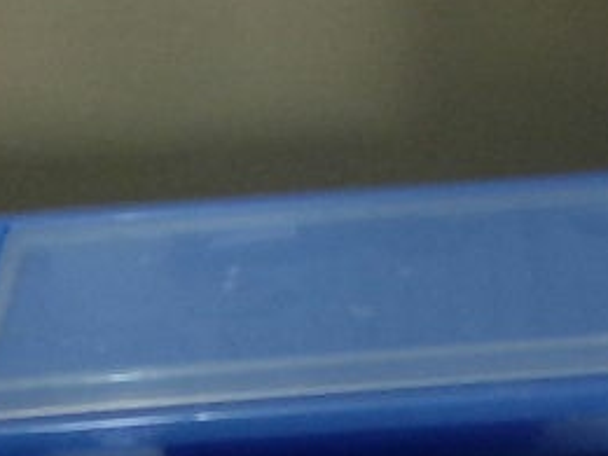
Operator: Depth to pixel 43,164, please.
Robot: 22.7cm
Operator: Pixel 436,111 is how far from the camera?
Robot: 22.6cm
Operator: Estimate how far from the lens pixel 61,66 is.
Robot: 22.6cm
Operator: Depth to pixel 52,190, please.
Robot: 22.8cm
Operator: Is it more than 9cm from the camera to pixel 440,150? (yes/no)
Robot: yes
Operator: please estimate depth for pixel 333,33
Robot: 22.5cm
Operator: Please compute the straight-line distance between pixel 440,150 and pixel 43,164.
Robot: 8.4cm
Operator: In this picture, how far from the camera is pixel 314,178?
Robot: 22.8cm
